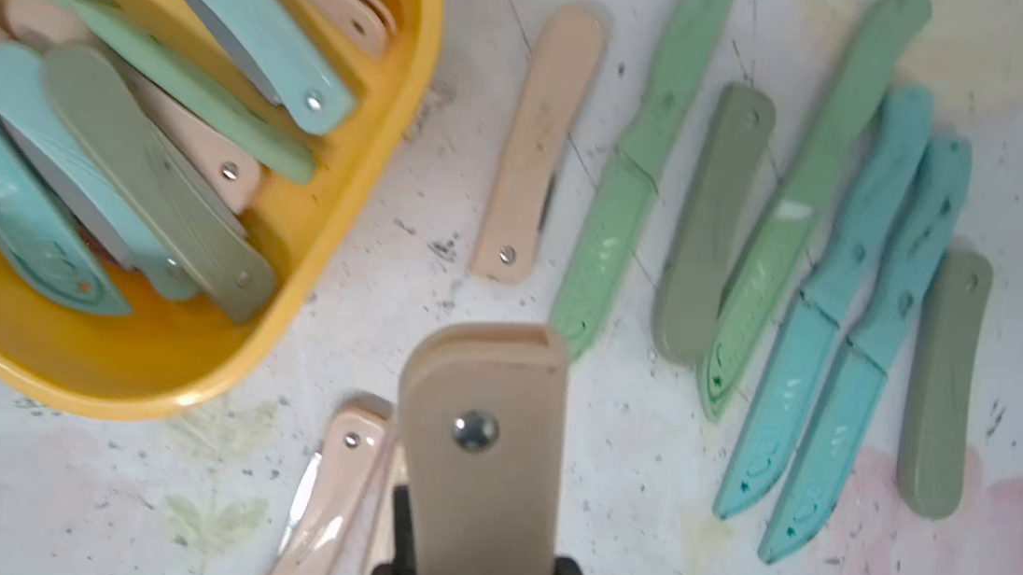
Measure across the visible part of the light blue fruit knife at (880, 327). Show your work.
Actual span ≈ 16.5 cm
Endpoints: (784, 556), (961, 138)
Apparent span = √((961 − 784)² + (556 − 138)²) = 454 px
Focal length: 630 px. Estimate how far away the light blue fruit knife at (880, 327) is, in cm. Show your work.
Depth = focal length × actual span / apparent span = 630 × 16.5 / 454 = 22.9 cm
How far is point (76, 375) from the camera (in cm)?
17.3
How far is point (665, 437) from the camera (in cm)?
24.8
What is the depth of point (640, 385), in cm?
24.5
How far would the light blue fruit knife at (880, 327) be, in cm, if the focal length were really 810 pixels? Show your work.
Depth = focal length × actual span / apparent span = 810 × 16.5 / 454 = 29.4 cm
